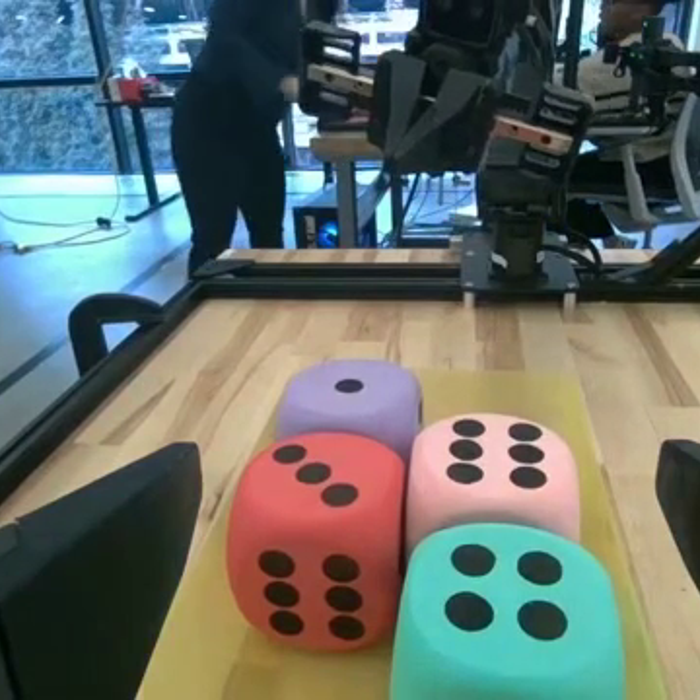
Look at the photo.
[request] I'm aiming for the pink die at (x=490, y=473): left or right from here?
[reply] right
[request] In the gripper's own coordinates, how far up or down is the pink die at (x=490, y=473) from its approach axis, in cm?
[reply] down: 9.8
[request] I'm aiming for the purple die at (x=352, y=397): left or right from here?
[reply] left
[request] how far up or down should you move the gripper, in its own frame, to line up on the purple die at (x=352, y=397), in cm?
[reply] down: 9.1
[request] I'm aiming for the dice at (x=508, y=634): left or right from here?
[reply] right
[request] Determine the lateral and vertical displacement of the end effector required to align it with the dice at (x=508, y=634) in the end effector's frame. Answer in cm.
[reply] right: 3.3 / down: 10.8
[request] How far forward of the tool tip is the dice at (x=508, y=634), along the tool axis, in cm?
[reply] 7.3
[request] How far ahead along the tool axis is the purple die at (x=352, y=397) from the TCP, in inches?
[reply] 9.4
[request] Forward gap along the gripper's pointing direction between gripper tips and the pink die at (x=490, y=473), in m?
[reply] 0.164
